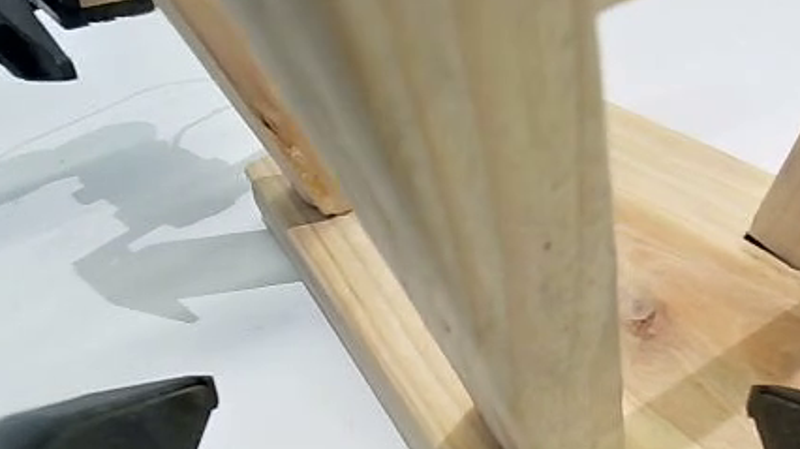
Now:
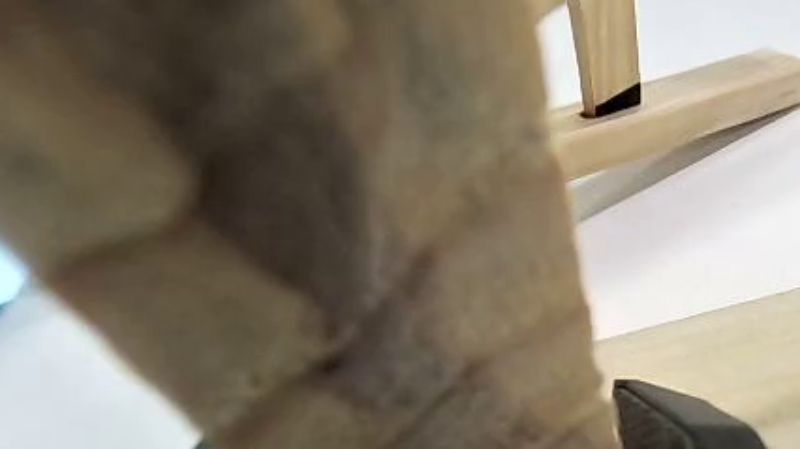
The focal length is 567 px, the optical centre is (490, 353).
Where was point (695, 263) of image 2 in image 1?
hidden
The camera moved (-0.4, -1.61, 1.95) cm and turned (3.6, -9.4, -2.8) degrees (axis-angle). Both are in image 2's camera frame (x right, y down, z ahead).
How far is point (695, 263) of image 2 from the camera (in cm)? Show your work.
In image 1: hidden, so can't triangulate
Depth by eye ~ 22.4 cm
